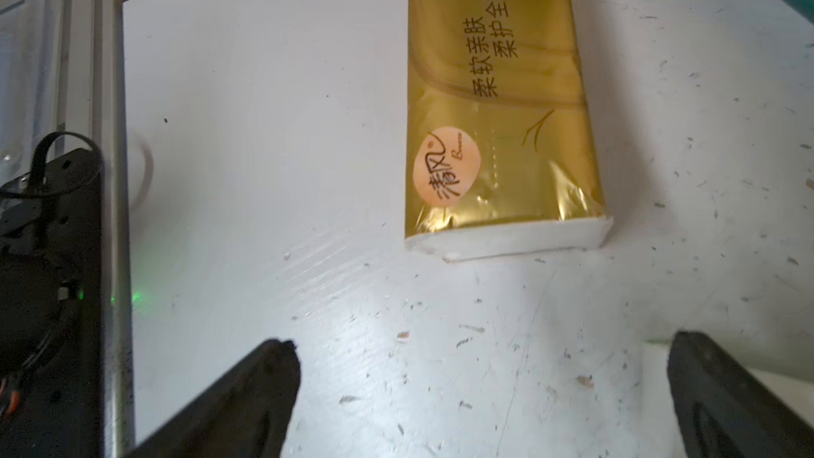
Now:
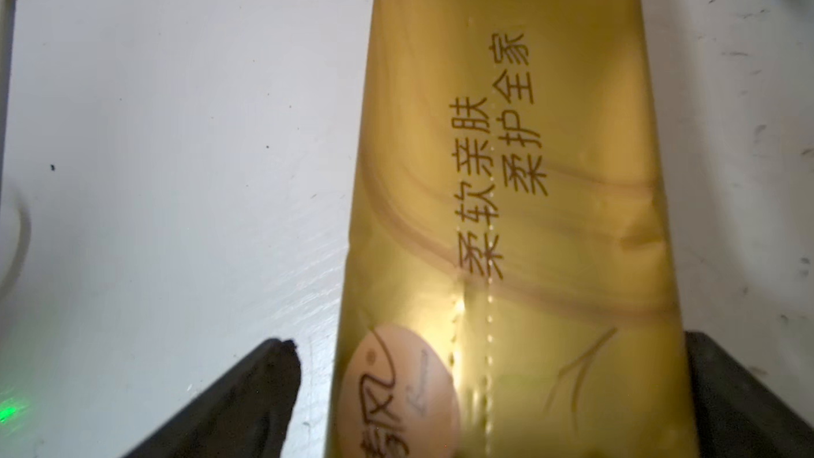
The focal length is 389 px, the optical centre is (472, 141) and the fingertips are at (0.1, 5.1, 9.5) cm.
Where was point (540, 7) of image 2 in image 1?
out of view
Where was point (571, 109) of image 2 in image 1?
[529, 18]
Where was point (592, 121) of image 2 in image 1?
[540, 22]
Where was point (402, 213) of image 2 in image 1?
[440, 77]
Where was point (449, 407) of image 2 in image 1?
[474, 153]
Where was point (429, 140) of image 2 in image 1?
[452, 41]
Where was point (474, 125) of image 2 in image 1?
[477, 30]
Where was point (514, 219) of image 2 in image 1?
[501, 70]
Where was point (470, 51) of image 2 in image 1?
out of view
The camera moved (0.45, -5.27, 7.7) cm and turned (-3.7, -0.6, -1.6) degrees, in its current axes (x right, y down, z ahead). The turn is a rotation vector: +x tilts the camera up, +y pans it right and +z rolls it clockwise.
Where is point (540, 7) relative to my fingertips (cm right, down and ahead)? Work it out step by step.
Match in image 1: out of view, so can't triangulate
Estimated depth ≈ 9.8 cm
Right of the camera ≈ 1.7 cm
Down from the camera ≈ -3.1 cm
Offset = (right, down, depth) - fingertips = (1.7, -3.1, 9.8) - (0.1, 5.1, 9.5) = (1.6, -8.2, 0.3) cm
Between the fingers? no
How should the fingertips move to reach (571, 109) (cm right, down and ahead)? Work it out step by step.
Match in image 1: (529, 18)
Lens distortion: small, but non-square pixels can throw off triangulation
Estimated depth ≈ 8.7 cm
Right of the camera = (x - centre x) * depth / focal length = (571 - 472) * 8.7 / 389 = 2.2 cm
Down from the camera = (y - centre y) * depth / focal length = (109 - 141) * 8.7 / 389 = -0.7 cm
Offset = (right, down, depth) - fingertips = (2.2, -0.7, 8.7) - (0.1, 5.1, 9.5) = (2.1, -5.8, -0.8) cm
Between the fingers? no
